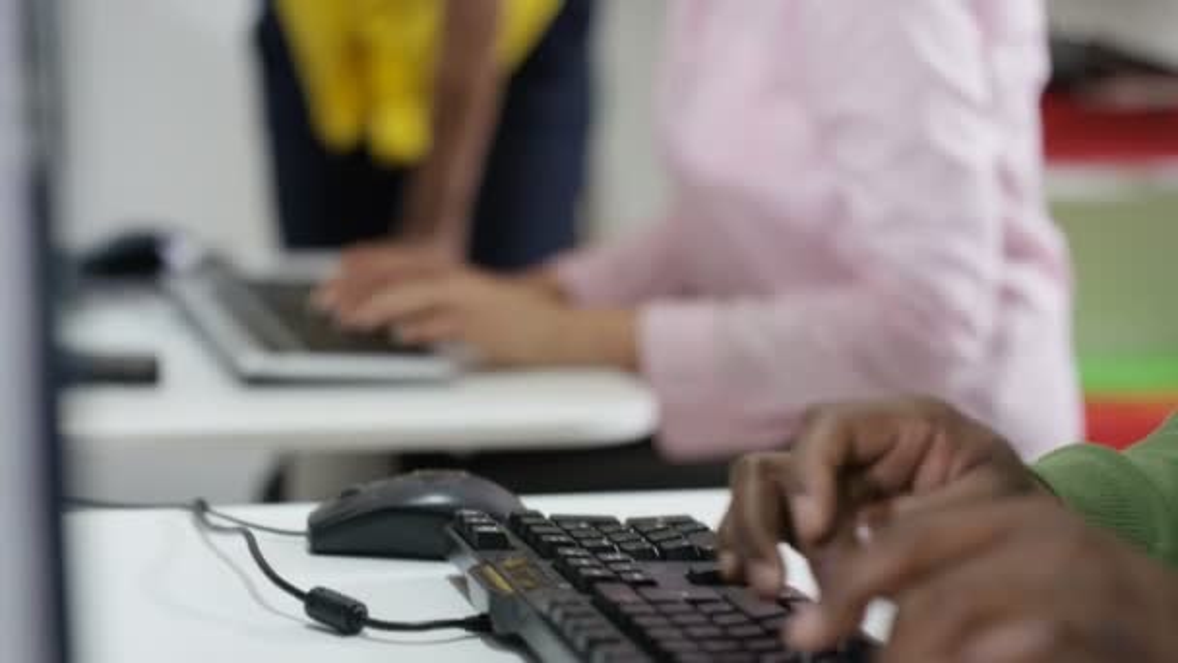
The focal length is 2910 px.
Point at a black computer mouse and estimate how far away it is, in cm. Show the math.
Location: (403, 514)
Edges: (309, 534), (512, 493)
Span in pixels = √((512 − 309)² + (534 − 493)²) = 207 px
Physical span ≈ 12.0 cm
Distance from the camera = focal length × physical span ÷ span in pixels = 2910 × 12.0 ÷ 207 = 168.7 cm
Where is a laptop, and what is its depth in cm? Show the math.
Location: (293, 334)
Edges: (165, 287), (452, 377)
Span in pixels = √((452 − 165)² + (377 − 287)²) = 301 px
Physical span ≈ 23.7 cm
Distance from the camera = focal length × physical span ÷ span in pixels = 2910 × 23.7 ÷ 301 = 229.1 cm
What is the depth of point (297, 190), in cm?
298.7
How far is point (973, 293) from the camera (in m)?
2.178
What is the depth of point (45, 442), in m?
1.039
